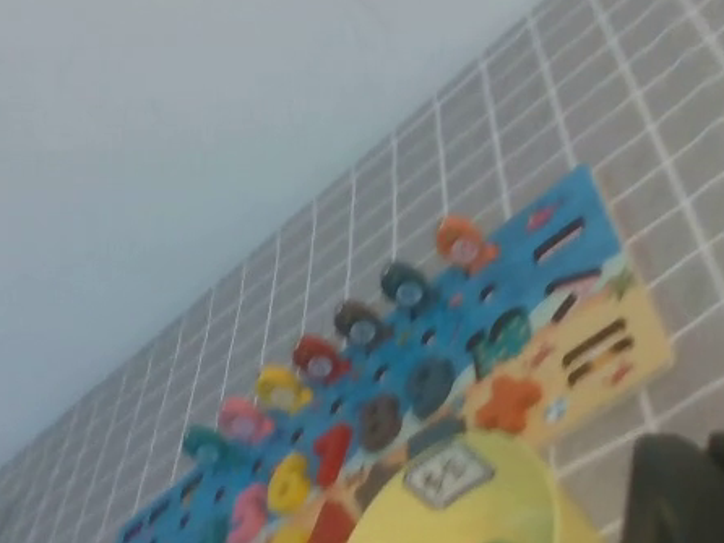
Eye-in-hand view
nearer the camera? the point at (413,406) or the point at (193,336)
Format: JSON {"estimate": "point at (413,406)"}
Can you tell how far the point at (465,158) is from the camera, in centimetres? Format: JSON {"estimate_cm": 66.0}
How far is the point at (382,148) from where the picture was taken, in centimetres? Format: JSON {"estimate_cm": 78.9}
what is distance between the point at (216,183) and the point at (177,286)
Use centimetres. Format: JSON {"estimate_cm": 12.6}
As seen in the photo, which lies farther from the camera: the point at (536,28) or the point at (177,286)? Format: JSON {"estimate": "point at (177,286)"}
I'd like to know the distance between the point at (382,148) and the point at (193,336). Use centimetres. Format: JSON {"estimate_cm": 24.1}
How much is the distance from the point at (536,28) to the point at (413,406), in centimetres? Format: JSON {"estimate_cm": 32.0}
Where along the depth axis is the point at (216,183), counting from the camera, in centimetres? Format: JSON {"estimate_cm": 84.1}
